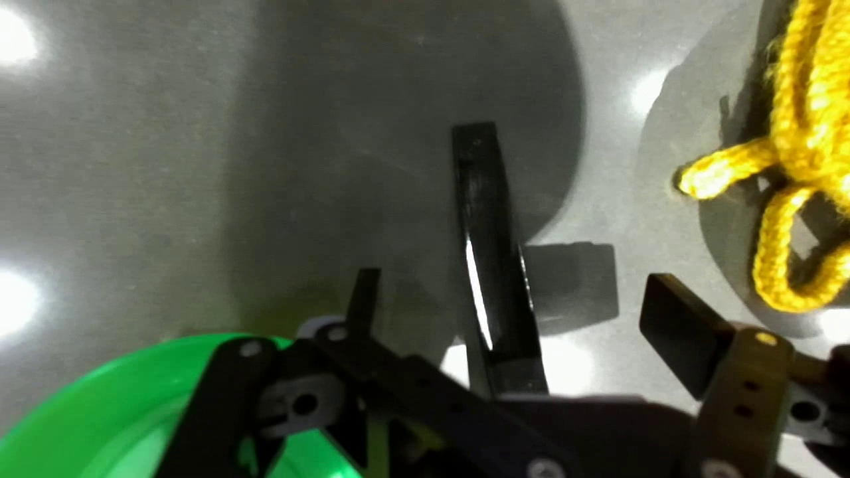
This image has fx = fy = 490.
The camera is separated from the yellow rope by 0.166 metres.
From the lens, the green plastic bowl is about 0.146 metres away.
